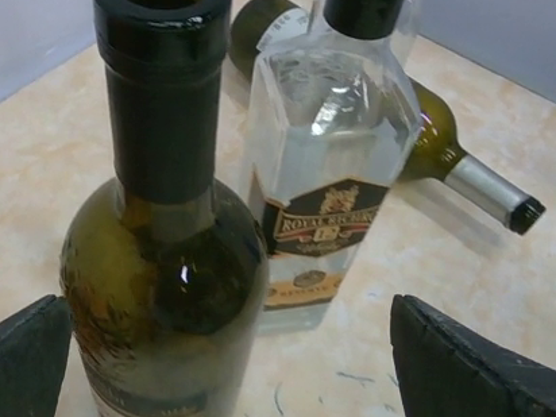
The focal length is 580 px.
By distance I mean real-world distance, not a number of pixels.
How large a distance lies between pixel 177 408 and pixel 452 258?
299 millimetres

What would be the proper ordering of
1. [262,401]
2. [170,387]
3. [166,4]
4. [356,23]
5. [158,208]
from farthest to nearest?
[262,401] > [356,23] > [170,387] > [158,208] > [166,4]

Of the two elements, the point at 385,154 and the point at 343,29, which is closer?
the point at 343,29

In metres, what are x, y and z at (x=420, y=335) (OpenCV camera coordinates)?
(0.031, 0.028, 0.129)

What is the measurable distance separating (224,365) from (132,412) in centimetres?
4.9

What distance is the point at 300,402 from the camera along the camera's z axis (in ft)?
1.211

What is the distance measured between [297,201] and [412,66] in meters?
0.377

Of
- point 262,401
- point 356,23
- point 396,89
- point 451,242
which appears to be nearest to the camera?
point 356,23

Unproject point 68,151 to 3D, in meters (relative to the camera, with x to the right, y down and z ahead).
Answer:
(-0.173, -0.046, 0.468)

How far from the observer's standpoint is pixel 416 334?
5.17 inches

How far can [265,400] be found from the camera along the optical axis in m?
0.366

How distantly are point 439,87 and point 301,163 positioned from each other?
37.6 cm

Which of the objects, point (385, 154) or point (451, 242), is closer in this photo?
point (385, 154)

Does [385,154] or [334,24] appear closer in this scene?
[334,24]

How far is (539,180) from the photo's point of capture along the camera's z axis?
0.528m

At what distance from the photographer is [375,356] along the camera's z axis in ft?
1.306

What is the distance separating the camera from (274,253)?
30.8 cm

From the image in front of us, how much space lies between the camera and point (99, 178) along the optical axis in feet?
1.495

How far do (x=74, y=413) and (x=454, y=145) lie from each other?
1.093 ft

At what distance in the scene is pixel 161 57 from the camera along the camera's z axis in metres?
0.119

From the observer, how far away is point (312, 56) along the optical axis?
24.2cm

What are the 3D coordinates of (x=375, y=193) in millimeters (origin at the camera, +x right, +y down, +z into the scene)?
(46, -7, 284)

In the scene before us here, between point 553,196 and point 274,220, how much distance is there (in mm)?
332
